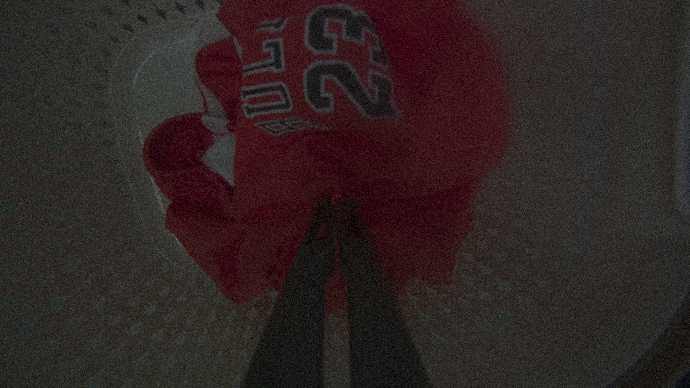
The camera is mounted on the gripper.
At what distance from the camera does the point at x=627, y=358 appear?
0.101 m

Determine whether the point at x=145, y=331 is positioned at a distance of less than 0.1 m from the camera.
No

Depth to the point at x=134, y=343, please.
0.138 m

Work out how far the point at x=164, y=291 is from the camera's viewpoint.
0.172 m

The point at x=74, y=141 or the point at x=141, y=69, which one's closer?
The point at x=74, y=141

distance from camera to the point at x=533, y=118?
0.167 m

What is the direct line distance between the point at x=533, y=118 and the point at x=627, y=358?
0.133 m

